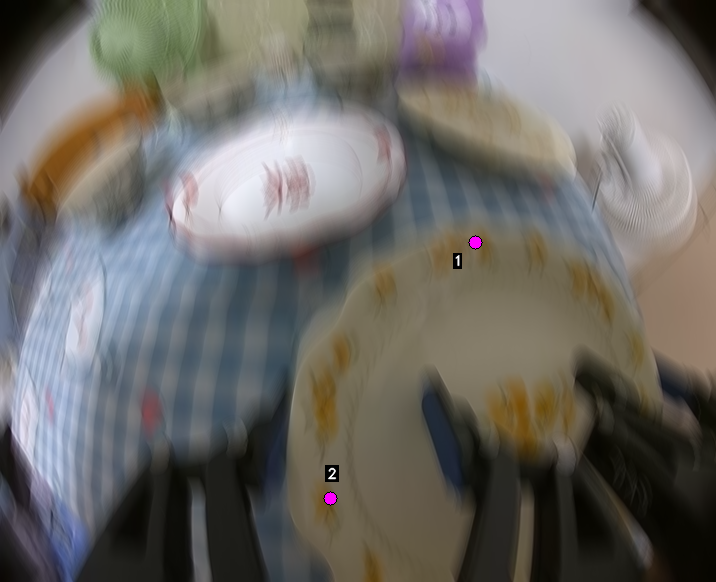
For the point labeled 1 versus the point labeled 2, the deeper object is the point labeled 1.
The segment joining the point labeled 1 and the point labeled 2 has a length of 13.6 centimetres.
